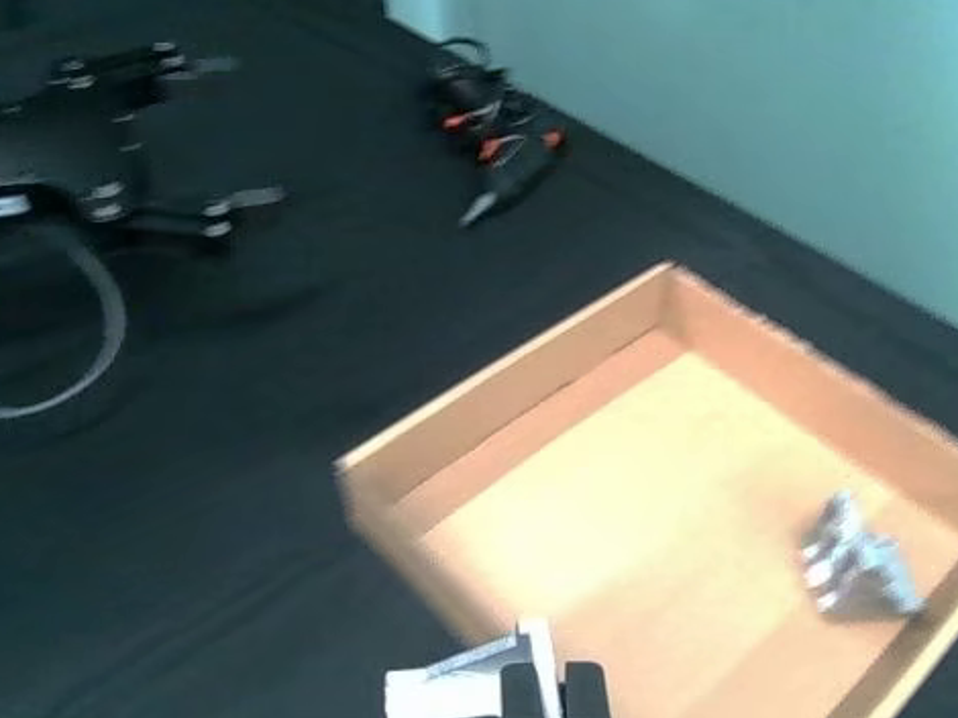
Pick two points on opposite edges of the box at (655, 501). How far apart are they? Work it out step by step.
Real span ~ 20.2 cm
Opposite edges: (469, 379), (924, 678)
Span in pixels = sqrt((924 - 469)**2 + (678 - 379)**2) = 544 px
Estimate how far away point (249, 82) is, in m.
0.610
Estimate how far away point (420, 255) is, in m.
0.474
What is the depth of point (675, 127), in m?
0.877
